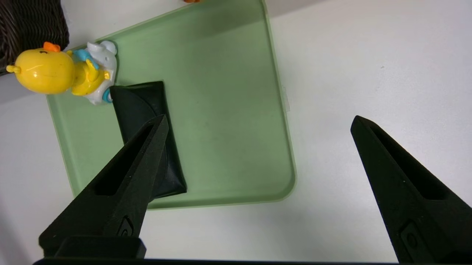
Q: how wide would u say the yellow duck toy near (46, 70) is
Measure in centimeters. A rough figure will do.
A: I'd say 5 cm.
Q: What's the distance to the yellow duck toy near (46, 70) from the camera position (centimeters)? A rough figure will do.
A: Close to 26 cm.
